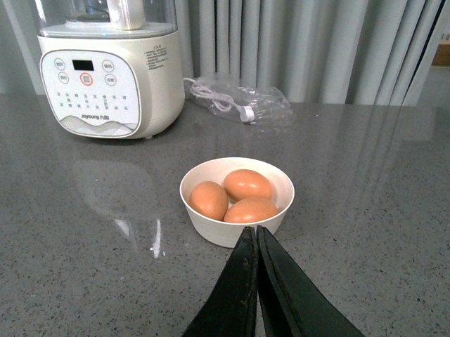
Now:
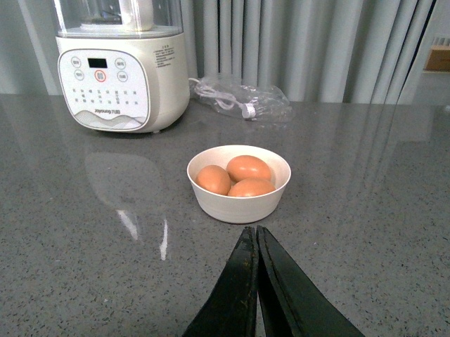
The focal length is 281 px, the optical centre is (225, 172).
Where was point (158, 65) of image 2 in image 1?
[149, 67]
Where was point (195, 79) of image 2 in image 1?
[190, 79]
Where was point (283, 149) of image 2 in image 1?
[284, 157]
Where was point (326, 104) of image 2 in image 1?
[328, 105]
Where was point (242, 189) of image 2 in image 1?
[240, 211]
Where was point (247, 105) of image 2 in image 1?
[245, 108]
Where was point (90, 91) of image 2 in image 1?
[76, 95]
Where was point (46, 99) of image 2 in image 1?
[33, 99]
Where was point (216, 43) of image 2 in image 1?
[213, 41]
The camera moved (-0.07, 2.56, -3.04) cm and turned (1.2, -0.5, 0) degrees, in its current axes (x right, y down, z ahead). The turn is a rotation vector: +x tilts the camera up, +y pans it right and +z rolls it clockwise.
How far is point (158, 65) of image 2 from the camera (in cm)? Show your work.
Match in image 1: (149, 67)
Lens distortion: small
With the camera's turn undone = (149, 67) rotated by (-1.2, 0.5, 0) degrees = (152, 74)
Parallax in y = 74 − 65 = 9 px, too small to triangulate
Estimated depth ≈ 44.6 cm
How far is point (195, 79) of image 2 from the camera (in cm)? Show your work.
Match in image 1: (190, 79)
Lens distortion: small
With the camera's turn undone = (190, 79) rotated by (-1.2, 0.5, 0) degrees = (193, 86)
Parallax in y = 86 − 79 = 7 px, too small to triangulate
Estimated depth ≈ 68.1 cm
